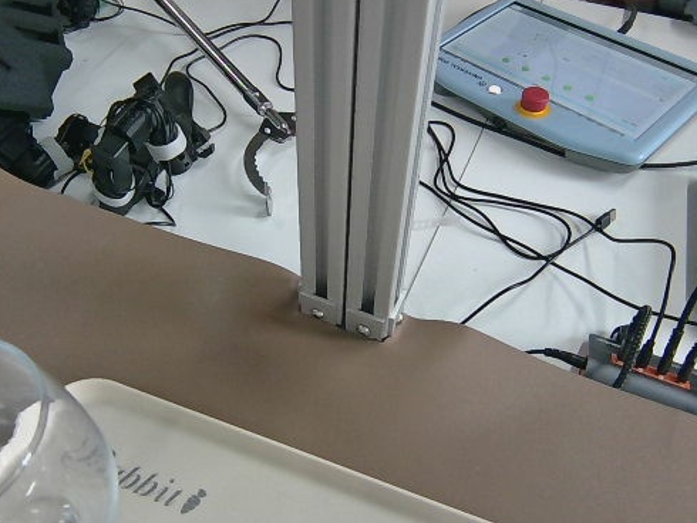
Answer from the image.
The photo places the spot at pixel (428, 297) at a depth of 24 in.
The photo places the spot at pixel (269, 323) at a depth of 17 in.
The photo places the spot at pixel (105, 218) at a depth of 20 in.
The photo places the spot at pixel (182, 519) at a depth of 14 in.
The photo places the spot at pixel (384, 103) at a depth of 12 in.
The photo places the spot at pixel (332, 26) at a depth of 11 in.
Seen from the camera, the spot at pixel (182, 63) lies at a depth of 33 in.
